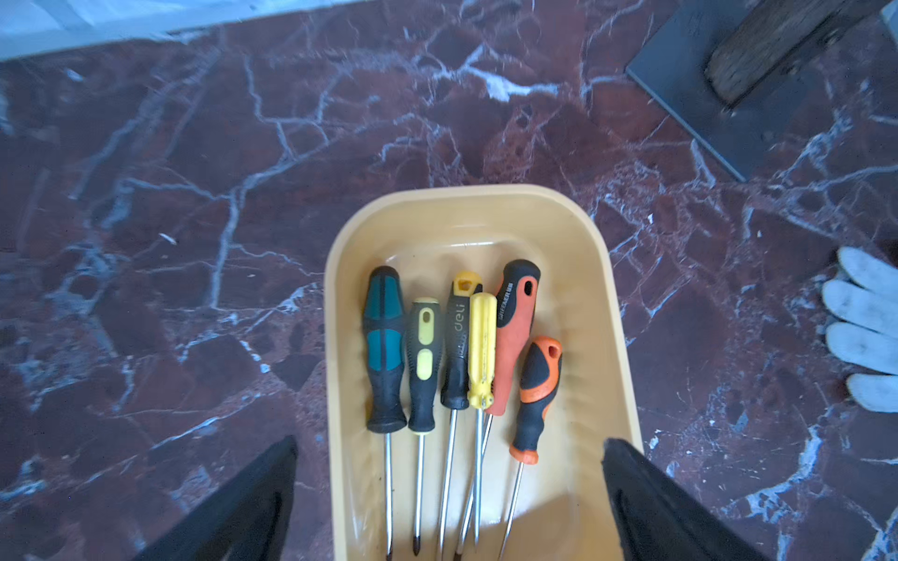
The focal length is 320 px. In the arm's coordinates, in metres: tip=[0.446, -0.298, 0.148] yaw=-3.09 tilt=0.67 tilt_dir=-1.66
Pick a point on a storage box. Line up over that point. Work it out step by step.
Storage box: at (603, 339)
Going straight down, the gripper lands at: (428, 395)
Offset right in the image ≈ 0.105 m
Offset up in the image ≈ 0.034 m
Image right, in the arm's axes = (cos(yaw), sin(yaw)) = (cos(-3.09), sin(-3.09)) = (-0.999, -0.052)
Image up, in the arm's axes = (-sin(yaw), cos(yaw)) = (0.052, -0.999)
Move = offset right · image right + offset up · image up = 0.105 · (-0.999, -0.052) + 0.034 · (0.052, -0.999) = (-0.103, -0.039) m
New position = tip + move = (0.446, -0.298) + (-0.103, -0.039) = (0.343, -0.337) m
Length of the move = √((-0.103)² + (-0.039)²) = 0.110 m
Lined up before the move (within 0.02 m)? 0.110 ≥ 0.02, so no
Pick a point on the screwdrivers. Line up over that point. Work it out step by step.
Screwdrivers: at (457, 369)
Going straight down, the gripper lands at: (428, 395)
Offset right in the image ≈ 0.020 m
Offset up in the image ≈ 0.015 m
Image right, in the arm's axes = (cos(yaw), sin(yaw)) = (cos(-3.09), sin(-3.09)) = (-0.999, -0.052)
Image up, in the arm's axes = (-sin(yaw), cos(yaw)) = (0.052, -0.999)
Move = offset right · image right + offset up · image up = 0.020 · (-0.999, -0.052) + 0.015 · (0.052, -0.999) = (-0.019, -0.016) m
New position = tip + move = (0.446, -0.298) + (-0.019, -0.016) = (0.427, -0.314) m
Length of the move = √((-0.019)² + (-0.016)²) = 0.025 m
Lined up before the move (within 0.02 m)? 0.025 ≥ 0.02, so no
